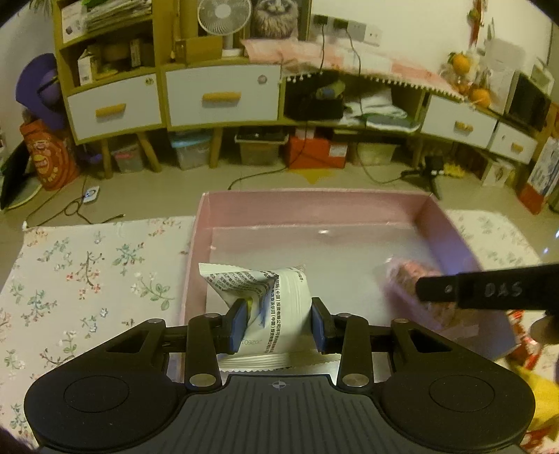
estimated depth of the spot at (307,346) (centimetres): 13.1
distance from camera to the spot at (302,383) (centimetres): 6.0
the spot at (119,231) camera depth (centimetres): 25.6
